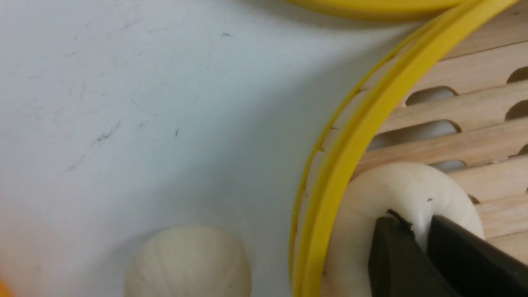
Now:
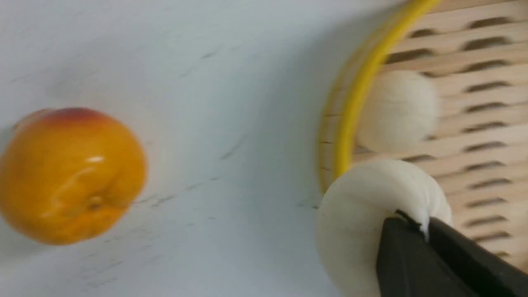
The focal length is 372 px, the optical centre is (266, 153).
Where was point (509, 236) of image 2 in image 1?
out of view
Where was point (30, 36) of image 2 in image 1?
out of view
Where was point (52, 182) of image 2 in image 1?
out of view
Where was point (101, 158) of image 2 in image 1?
out of view
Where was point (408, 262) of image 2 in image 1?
on the gripper
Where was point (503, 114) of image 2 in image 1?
out of view
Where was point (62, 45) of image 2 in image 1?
out of view
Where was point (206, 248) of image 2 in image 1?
out of view
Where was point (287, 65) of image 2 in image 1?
[239, 149]
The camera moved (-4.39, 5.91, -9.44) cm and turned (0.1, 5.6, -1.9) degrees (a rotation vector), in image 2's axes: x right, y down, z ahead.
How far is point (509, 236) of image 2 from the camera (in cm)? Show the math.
Same point in image 1: out of view, so can't triangulate
Estimated depth: about 26.5 cm
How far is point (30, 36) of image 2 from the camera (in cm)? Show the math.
Same point in image 1: out of view, so can't triangulate
Estimated depth: about 24.8 cm
